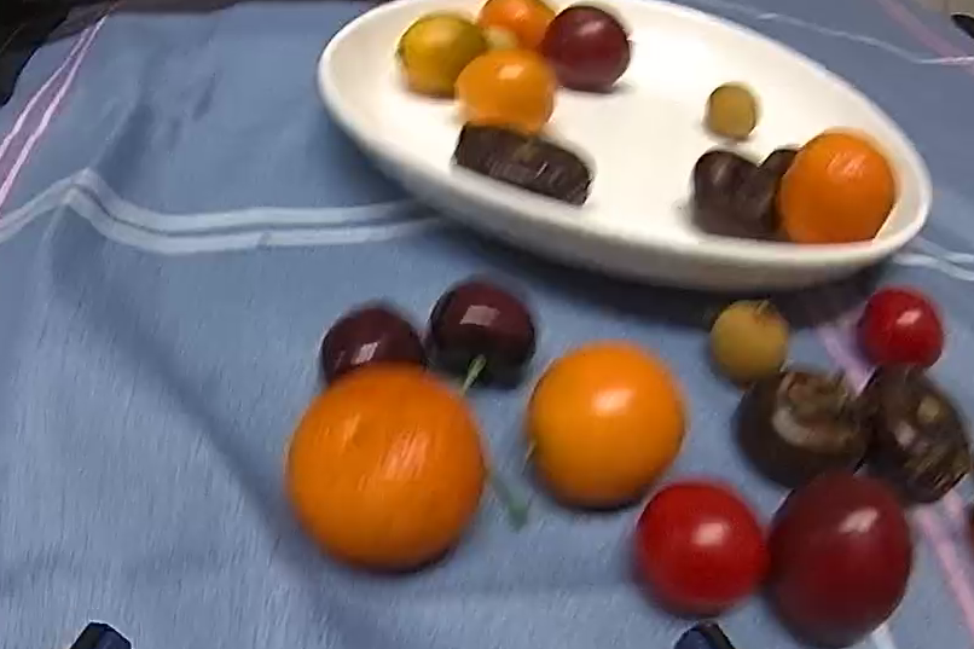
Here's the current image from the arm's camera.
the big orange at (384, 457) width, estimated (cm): 4.2
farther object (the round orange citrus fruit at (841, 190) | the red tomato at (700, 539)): round orange citrus fruit
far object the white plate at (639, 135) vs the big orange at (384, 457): white plate
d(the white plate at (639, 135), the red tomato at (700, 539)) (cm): 21.2
